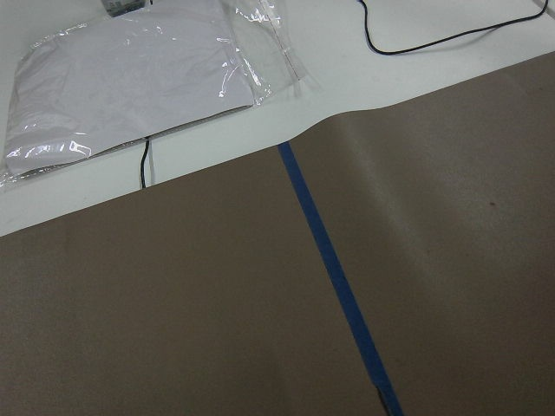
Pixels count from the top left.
Please identify which of pixel (447, 289) and pixel (417, 157) is nearest the camera. Format: JSON

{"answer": "pixel (447, 289)"}

Please compare pixel (453, 267) and pixel (350, 182) and say which is nearer to the camera. Format: JSON

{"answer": "pixel (453, 267)"}

the depth at pixel (108, 314)? [cm] Format: JSON

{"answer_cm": 28.9}

Out of pixel (297, 16) and pixel (466, 114), which one is the farther away? Format: JSON

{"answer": "pixel (297, 16)"}

